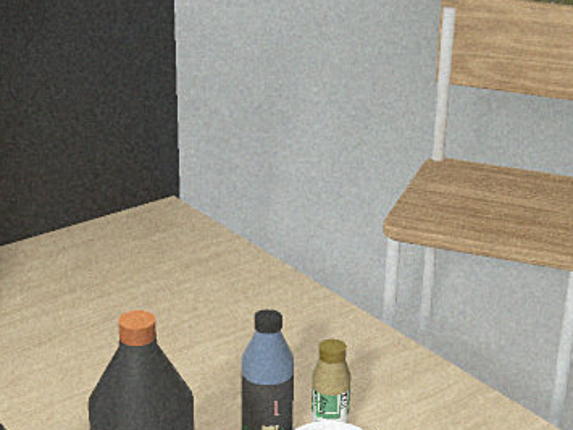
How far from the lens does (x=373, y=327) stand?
5.205 feet

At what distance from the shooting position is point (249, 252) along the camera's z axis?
5.820ft

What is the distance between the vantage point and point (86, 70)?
1769mm

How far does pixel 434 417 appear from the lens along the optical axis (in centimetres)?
140.2

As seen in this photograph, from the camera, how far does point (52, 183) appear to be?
179.9 cm

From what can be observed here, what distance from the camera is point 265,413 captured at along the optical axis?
1295mm
